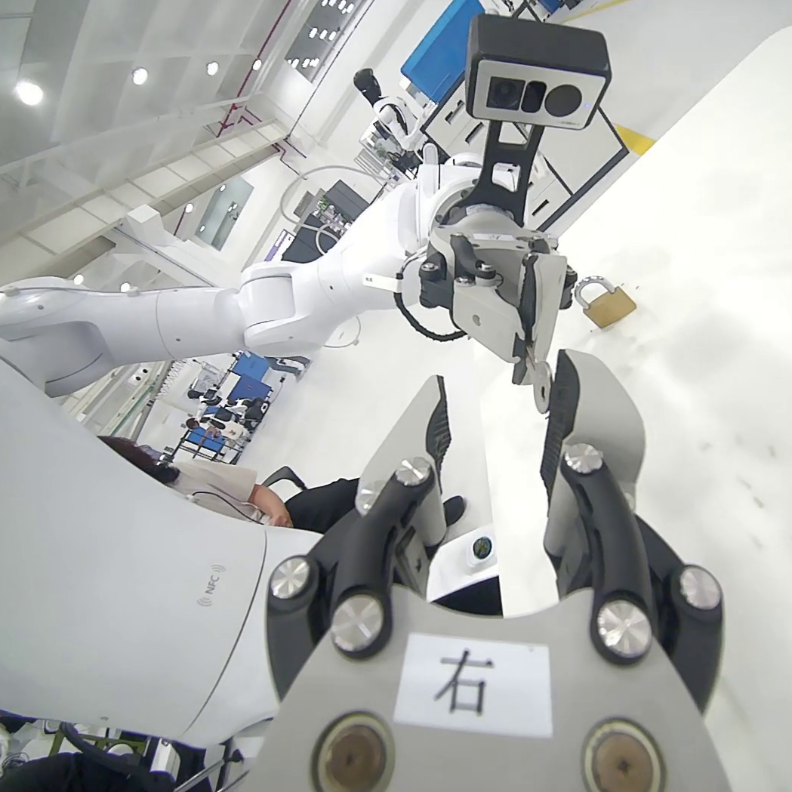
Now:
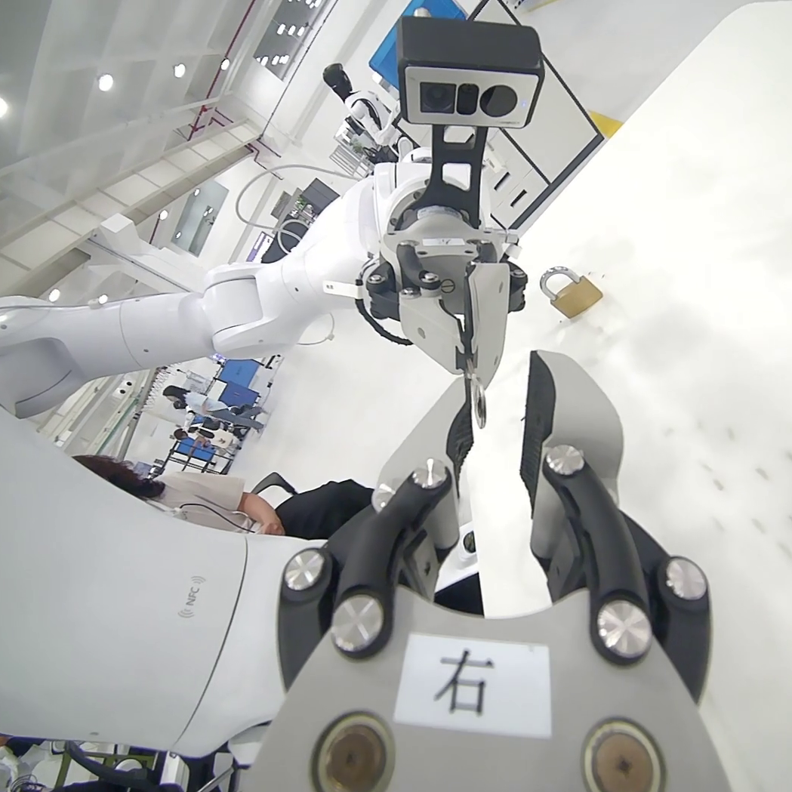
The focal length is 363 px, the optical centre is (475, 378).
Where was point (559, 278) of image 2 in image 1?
[594, 288]
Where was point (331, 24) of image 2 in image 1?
[361, 30]
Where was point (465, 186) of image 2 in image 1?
[512, 187]
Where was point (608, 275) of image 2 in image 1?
[642, 287]
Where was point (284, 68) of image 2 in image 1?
[314, 71]
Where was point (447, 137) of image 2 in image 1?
[501, 137]
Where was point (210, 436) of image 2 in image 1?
[221, 427]
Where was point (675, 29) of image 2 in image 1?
[705, 46]
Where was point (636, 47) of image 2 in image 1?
[664, 62]
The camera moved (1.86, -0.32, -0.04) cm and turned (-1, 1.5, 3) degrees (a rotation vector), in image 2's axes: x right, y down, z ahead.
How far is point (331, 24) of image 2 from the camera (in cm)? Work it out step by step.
Same point in image 1: (361, 30)
Lens distortion: too large to triangulate
Depth by eye ≈ 441.2 cm
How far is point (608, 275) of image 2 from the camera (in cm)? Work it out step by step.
Same point in image 1: (642, 287)
Lens distortion: small
Corrected for the turn = (642, 287) rotated by (1, -1.5, -3) degrees = (626, 273)
Shift in x = 626 - 608 = 18 px
Pixels from centre = 626 - 475 = 151 px
Depth = (focal length * move right - pixels from centre * move ahead) / shift = (363 * 1.86 - 151 * (-0.04)) / 18 = (675.18 - (-6.04)) / 18 = 681.22 / 18 = 37.8 cm
